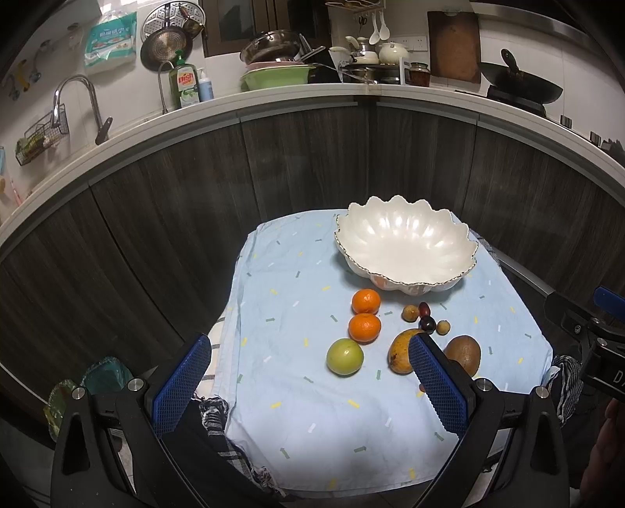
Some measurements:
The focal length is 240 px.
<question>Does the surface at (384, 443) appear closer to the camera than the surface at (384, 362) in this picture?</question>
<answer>Yes</answer>
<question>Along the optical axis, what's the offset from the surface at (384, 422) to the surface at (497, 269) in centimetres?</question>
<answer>The gap is 16 cm.</answer>
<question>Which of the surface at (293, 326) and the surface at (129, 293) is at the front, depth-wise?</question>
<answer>It's the surface at (293, 326).</answer>
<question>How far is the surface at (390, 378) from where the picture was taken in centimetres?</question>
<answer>The camera is 28 cm from the surface at (390, 378).</answer>
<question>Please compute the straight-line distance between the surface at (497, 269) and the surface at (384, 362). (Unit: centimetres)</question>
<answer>It's about 33 cm.</answer>
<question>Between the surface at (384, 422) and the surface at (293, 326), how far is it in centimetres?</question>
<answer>Somewhere around 20 cm.</answer>
